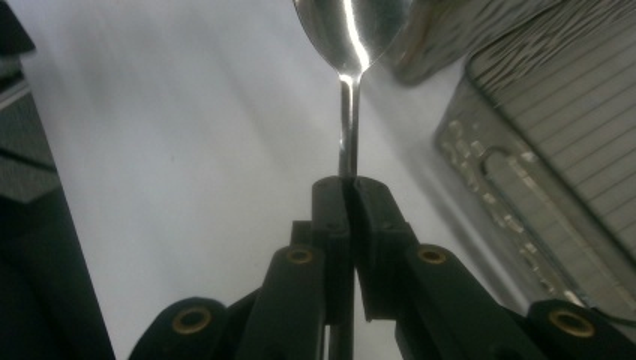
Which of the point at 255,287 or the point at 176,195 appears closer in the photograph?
the point at 255,287

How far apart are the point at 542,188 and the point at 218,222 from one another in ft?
0.58

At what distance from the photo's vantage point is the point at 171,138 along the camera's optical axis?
0.751 feet

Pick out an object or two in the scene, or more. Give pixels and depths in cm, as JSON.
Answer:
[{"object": "spoon", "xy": [353, 45], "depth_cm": 8.3}]

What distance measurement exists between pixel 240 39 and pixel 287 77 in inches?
1.95

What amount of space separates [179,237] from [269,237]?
0.197 feet

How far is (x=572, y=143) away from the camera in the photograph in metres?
0.19

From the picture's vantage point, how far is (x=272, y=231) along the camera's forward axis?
0.20 m

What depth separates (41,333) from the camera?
24.5 cm

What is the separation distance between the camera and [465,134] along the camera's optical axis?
0.522 ft

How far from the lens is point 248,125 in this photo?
0.22m

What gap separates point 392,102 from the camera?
0.21m

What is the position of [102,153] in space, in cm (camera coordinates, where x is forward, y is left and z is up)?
(23.3, 15.5, 1.9)

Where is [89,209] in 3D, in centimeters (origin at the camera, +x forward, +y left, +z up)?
(22.4, 15.8, -2.0)

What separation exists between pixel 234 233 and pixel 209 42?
145mm

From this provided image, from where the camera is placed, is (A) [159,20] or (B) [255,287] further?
(A) [159,20]

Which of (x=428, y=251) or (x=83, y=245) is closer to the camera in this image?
(x=428, y=251)

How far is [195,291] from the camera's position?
20.1 cm
